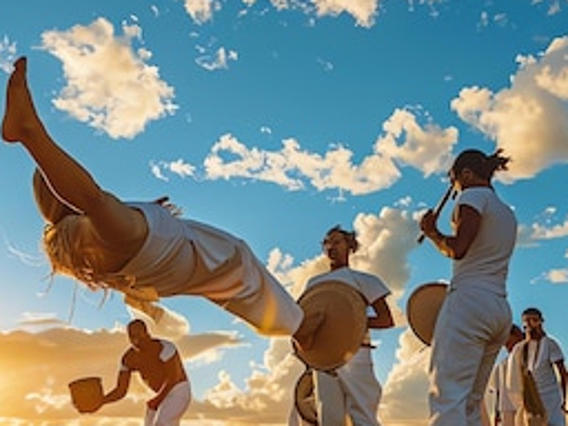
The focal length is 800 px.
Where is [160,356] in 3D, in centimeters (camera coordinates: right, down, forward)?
(-141, 164, 905)

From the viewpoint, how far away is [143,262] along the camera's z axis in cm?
383

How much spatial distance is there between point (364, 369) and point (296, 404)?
165 centimetres

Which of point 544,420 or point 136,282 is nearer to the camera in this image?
point 136,282

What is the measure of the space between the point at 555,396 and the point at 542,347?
0.59m

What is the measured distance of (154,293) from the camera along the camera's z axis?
4133 millimetres

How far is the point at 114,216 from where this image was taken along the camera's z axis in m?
3.68

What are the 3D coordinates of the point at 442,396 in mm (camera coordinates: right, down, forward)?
(1037, 1201, 5220)

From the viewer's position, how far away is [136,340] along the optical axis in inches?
355

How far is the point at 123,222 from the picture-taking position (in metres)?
3.70

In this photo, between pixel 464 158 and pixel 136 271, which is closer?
pixel 136 271

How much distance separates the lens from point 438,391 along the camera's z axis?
17.2 feet

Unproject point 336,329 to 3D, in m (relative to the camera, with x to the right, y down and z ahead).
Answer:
(0.31, 0.70, 4.76)

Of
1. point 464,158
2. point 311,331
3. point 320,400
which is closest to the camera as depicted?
point 311,331

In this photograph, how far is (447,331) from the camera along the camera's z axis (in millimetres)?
5314

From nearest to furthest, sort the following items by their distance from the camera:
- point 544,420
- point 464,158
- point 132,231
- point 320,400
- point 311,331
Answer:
point 132,231
point 311,331
point 464,158
point 320,400
point 544,420

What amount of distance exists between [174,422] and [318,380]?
2131 mm

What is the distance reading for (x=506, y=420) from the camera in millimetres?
10660

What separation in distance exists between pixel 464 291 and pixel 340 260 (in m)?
2.14

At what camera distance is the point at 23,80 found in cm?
385

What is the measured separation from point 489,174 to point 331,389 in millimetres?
3016

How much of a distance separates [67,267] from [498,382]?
329 inches
